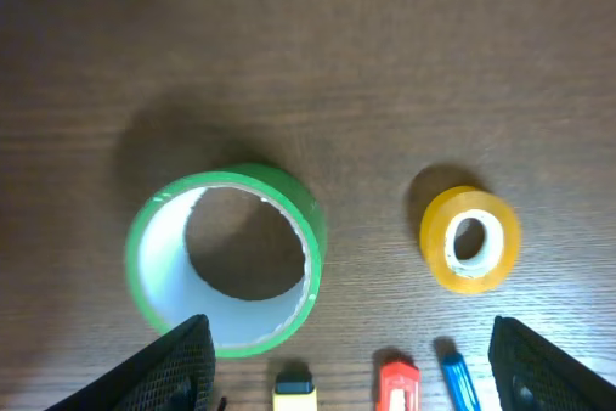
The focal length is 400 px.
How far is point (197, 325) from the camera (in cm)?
8.6
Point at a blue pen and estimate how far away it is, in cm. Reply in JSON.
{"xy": [453, 364], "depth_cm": 23.1}
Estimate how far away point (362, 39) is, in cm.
21.3
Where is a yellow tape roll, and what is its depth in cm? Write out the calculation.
Pixel: (470, 276)
Endpoints: (449, 288), (487, 193)
Apparent span = sqrt((487 - 449)^2 + (288 - 193)^2) = 102 px
Real span: about 5.6 cm
Depth = focal length * real span / apparent span = 400 * 5.6 / 102 = 22.0 cm
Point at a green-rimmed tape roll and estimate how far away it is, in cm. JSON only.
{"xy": [252, 325], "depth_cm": 20.4}
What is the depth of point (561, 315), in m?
0.240
